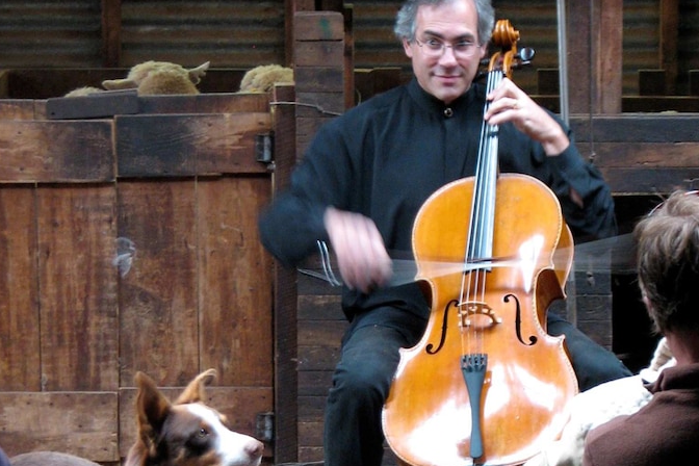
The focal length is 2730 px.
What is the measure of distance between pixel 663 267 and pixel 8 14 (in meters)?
8.62

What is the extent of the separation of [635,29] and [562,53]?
559cm

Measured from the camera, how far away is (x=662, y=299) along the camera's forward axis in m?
3.90

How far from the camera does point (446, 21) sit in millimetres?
6591

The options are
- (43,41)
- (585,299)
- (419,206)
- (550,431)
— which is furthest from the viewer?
(43,41)

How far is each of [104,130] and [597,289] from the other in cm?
165

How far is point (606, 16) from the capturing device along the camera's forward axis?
27.9ft

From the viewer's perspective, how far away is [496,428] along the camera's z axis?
550 cm

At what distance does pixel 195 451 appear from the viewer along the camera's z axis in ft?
19.1

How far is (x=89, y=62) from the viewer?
40.2ft

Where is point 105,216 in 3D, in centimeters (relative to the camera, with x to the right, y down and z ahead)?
(-78, -5, 876)

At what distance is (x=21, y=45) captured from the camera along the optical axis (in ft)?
40.0

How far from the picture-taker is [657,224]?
12.9ft

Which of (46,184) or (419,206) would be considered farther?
(46,184)

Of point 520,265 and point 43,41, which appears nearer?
point 520,265

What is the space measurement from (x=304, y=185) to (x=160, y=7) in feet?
18.9

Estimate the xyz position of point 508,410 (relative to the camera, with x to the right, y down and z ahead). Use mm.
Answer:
(322, 360, 5529)

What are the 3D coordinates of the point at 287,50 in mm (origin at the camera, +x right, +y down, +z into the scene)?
(-273, -804, 12011)

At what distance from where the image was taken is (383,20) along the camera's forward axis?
12391mm

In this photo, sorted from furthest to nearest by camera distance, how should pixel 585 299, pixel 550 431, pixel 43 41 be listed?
pixel 43 41 > pixel 585 299 > pixel 550 431

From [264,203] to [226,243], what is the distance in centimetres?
19

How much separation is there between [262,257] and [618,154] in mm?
1214
